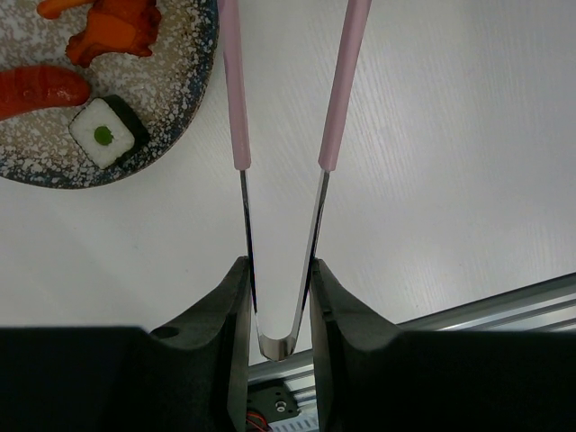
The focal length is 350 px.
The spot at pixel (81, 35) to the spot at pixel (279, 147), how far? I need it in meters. 0.155 m
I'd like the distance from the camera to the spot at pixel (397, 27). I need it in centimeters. 24.4 cm
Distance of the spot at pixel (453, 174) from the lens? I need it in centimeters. 29.8 cm
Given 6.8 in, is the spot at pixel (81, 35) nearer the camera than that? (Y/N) N
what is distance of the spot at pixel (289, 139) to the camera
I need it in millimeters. 284 mm
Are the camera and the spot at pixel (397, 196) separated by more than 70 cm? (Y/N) N
